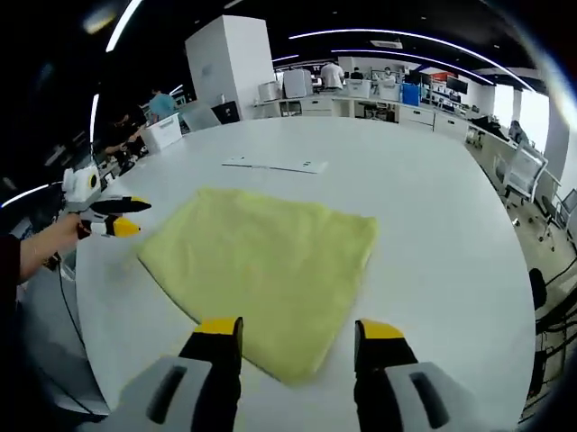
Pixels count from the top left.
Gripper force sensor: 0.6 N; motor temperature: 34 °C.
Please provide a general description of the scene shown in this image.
The image shows an indoor workspace viewed through a wide-angle camera, with a cloth spread on a pale table in the foreground. Gripper fingers are visible at the bottom edge, and a hand holds another device at the left. Desks, chairs and several people appear in the background beneath strip lighting.

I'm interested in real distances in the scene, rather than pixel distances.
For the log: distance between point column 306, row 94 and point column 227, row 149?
About 192.9 cm.

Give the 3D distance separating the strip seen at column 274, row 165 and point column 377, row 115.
About 445.3 cm.

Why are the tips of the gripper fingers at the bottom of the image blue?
The tips of those gripper fingers are yellow, not blue.

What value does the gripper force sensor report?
0.6 N

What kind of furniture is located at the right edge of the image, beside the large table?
There are office chairs at the right edge.

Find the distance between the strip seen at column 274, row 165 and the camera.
About 42.7 cm.

